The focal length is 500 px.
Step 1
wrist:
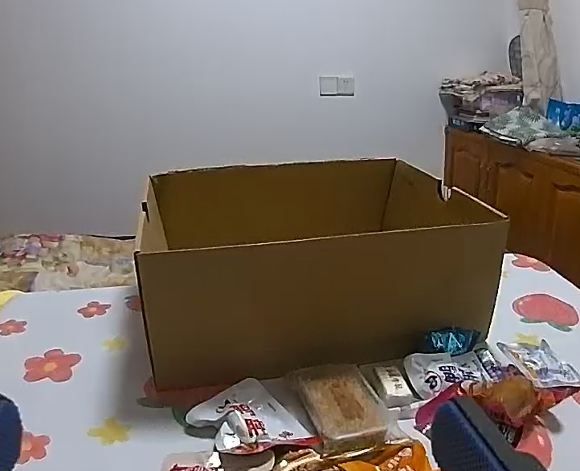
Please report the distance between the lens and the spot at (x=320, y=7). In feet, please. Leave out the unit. 6.9
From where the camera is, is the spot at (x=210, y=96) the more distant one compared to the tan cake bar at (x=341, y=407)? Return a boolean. True
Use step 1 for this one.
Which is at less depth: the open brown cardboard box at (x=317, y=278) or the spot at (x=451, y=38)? open brown cardboard box at (x=317, y=278)
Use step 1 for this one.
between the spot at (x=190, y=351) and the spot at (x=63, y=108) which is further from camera spot at (x=63, y=108)
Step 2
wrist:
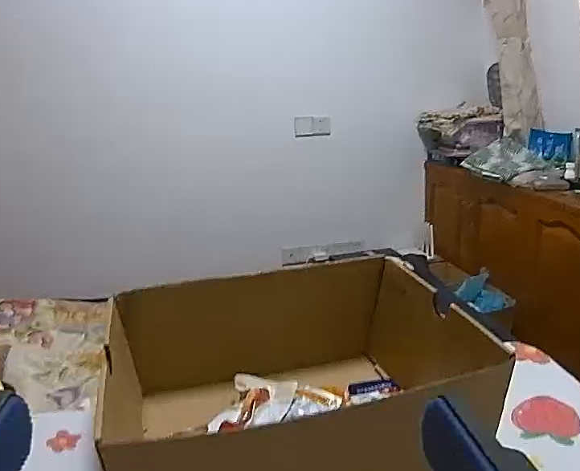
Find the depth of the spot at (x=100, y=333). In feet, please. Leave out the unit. 4.1
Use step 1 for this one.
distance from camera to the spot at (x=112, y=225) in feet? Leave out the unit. 7.2
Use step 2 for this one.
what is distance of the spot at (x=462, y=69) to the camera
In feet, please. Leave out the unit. 7.7
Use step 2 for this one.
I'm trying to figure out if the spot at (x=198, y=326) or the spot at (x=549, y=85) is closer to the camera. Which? spot at (x=198, y=326)
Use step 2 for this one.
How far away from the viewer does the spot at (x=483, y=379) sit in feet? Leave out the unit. 1.1
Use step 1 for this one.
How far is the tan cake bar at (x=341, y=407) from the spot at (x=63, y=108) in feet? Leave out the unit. 6.8
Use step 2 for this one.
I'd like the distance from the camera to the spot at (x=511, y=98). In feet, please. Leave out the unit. 6.6
